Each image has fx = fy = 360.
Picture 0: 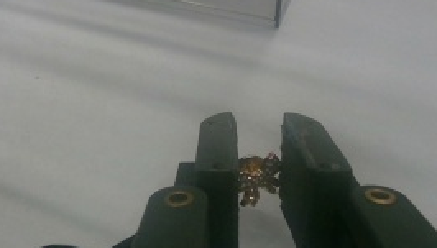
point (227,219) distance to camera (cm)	7.9
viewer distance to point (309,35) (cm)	17.0
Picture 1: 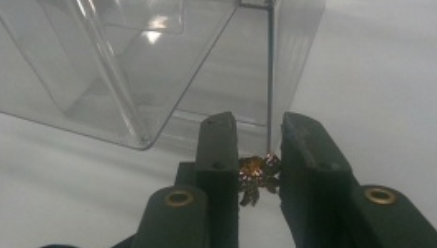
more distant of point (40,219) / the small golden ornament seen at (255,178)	point (40,219)
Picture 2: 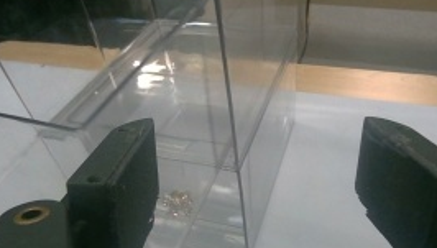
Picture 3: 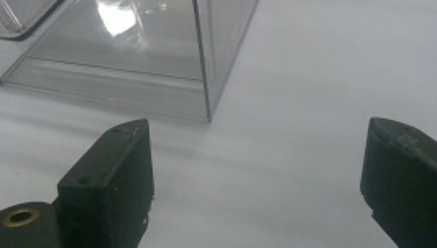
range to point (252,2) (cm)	27.6
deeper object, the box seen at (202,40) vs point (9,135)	point (9,135)
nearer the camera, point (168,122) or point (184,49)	point (168,122)
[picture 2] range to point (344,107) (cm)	42.2
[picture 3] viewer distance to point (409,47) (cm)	25.4
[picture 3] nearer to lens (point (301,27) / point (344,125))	point (344,125)
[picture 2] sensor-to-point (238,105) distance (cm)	19.7
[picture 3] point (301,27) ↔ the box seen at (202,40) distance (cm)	12.8
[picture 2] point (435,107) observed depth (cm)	40.3
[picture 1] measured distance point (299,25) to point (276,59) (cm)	5.5
